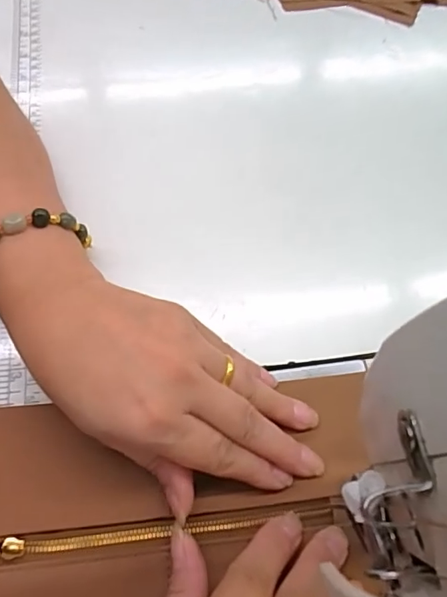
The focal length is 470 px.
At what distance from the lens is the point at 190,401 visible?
0.744 feet

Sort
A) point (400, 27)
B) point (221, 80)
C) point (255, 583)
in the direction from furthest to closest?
point (221, 80) → point (400, 27) → point (255, 583)

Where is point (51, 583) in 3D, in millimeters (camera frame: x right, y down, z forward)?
(-83, 131, 231)

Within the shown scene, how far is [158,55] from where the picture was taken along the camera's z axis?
46.0 cm

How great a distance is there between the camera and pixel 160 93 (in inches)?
19.20

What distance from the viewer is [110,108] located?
1.627 feet

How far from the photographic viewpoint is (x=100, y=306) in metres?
0.236

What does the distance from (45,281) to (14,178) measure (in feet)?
0.234

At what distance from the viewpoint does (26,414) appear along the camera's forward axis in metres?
0.256

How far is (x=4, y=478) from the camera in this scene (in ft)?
0.791

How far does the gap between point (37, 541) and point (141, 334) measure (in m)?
0.111

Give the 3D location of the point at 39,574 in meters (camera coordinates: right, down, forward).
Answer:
(-0.089, 0.127, 0.231)

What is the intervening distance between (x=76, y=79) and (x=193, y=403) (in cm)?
40.4

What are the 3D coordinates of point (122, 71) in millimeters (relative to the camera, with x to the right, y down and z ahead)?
(-110, -246, 472)

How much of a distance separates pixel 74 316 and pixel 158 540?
11.7 centimetres

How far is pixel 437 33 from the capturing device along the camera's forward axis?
0.428 metres

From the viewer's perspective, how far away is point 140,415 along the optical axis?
0.705 ft

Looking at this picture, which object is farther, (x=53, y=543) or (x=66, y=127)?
(x=66, y=127)

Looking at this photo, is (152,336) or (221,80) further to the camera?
(221,80)

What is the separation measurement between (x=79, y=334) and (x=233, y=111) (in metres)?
0.363

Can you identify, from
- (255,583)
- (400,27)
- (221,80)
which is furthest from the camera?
(221,80)

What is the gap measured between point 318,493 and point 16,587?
0.503 ft
